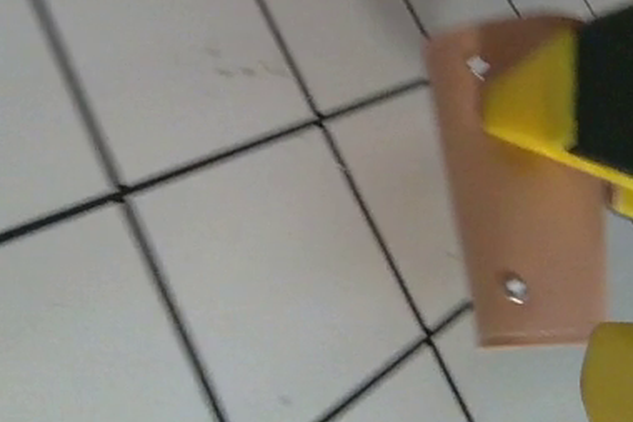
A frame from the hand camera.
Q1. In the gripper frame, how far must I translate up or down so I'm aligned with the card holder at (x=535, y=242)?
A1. Down 4.8 cm.

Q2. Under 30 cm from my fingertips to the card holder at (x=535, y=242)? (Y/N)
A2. Y.

